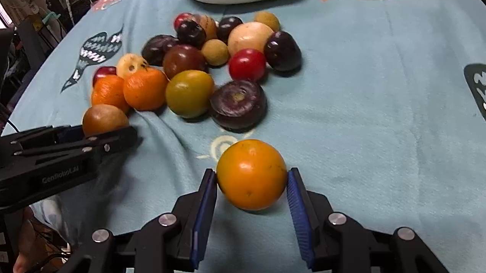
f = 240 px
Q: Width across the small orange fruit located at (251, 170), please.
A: 37 mm
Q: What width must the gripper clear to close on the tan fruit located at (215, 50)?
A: 23 mm
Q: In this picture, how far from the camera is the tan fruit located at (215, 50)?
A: 216 mm
